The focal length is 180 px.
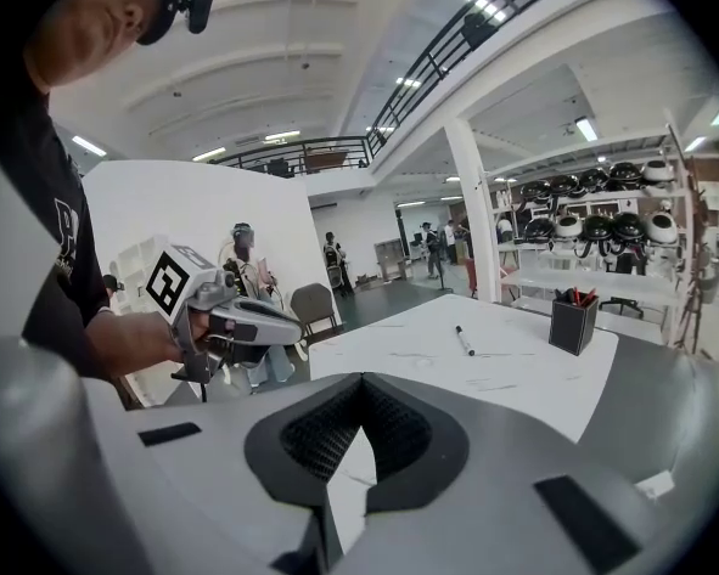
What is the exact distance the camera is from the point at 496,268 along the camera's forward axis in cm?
194.6

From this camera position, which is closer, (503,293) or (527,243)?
(527,243)

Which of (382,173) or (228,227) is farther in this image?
(382,173)

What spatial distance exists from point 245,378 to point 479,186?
352.2 centimetres

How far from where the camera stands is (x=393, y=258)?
15.809 feet

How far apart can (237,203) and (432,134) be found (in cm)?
267.2

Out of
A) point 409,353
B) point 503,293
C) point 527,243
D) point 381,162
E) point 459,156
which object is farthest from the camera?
point 381,162

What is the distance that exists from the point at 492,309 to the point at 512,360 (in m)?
0.30

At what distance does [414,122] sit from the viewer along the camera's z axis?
80.93 inches

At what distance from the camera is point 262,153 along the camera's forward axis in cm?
349.3

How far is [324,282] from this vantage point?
237.4 cm

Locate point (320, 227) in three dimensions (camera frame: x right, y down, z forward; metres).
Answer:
(-0.970, -1.479, 4.401)

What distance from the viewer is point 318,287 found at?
1.91 m

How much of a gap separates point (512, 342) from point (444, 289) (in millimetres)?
3259

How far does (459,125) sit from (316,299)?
2651mm

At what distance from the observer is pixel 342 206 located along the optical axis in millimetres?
4443

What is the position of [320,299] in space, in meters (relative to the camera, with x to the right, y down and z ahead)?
(-0.416, 0.130, 1.939)

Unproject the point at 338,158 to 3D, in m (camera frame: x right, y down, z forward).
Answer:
(-0.497, -3.006, 3.765)

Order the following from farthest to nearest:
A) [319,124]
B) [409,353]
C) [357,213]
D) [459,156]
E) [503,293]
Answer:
[319,124] > [357,213] > [503,293] > [459,156] > [409,353]

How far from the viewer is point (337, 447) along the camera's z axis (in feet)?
0.26

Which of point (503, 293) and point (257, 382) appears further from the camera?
point (503, 293)

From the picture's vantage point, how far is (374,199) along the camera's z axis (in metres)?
4.60

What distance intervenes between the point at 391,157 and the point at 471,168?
1.85 m
